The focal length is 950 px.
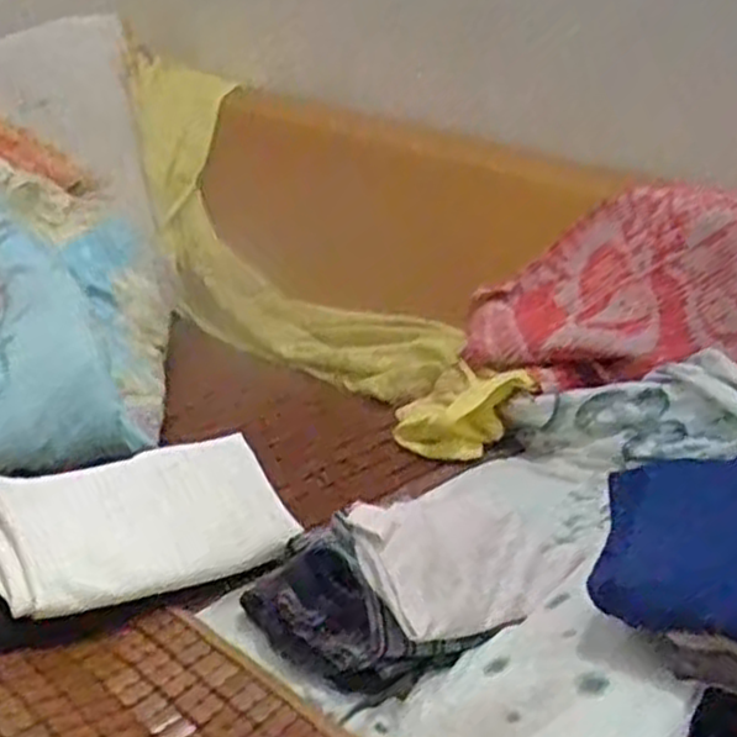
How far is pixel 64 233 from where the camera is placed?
1.311m

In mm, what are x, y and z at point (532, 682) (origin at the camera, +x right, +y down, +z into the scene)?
(105, 201, 599)

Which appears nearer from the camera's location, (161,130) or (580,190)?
(580,190)

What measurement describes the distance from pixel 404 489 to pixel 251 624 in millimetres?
334

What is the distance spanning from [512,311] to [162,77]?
81.9 centimetres

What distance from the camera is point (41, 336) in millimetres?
1052

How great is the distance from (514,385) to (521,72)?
1.833ft

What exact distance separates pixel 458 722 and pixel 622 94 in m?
0.934

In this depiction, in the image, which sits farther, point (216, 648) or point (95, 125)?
point (95, 125)

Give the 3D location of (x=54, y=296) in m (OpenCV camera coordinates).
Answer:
(-0.351, -0.080, 1.091)

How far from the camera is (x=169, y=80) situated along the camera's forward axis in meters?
1.634

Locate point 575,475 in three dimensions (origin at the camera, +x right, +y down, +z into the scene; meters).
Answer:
(0.229, 0.119, 1.042)

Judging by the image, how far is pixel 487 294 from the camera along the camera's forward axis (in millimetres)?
1258

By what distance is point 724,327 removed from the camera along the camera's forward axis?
1.058 meters

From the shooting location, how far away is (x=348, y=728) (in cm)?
67.1

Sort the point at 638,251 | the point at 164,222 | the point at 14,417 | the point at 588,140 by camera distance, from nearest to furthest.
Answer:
the point at 14,417 → the point at 638,251 → the point at 588,140 → the point at 164,222

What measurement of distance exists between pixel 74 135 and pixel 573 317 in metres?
0.960

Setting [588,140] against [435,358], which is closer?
[435,358]

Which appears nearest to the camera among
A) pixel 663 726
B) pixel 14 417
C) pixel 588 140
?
pixel 663 726

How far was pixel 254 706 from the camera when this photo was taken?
69.2 cm

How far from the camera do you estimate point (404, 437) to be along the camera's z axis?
108.3 cm

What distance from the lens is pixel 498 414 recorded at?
1103mm

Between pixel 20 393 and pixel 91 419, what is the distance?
78 mm
